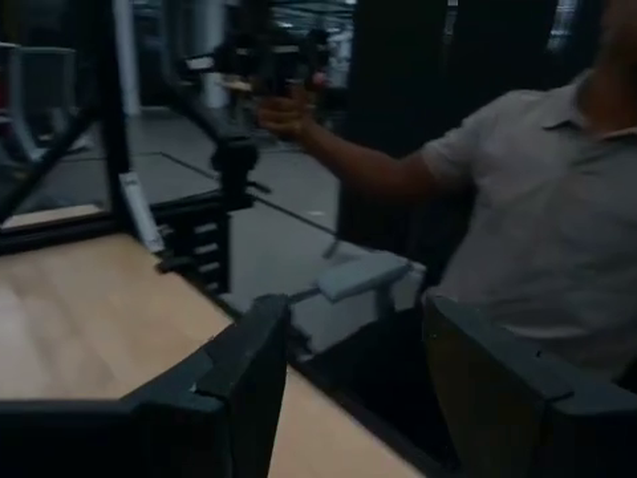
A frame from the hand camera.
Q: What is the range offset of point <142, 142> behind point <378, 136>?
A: I'd say 2.90 m.
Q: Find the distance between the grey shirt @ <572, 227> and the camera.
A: Approximately 0.56 m.
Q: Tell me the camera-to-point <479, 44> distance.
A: Somewhere near 1.87 m.
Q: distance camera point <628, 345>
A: Estimated at 0.58 m.
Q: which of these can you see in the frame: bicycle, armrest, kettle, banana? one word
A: Armrest
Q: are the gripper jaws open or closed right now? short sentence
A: The gripper jaws are open, with a wide gap between them.
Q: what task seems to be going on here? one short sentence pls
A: No clear manipulation task is visible; the gripper is over a mostly bare table while someone sits nearby with an arm stretched out.
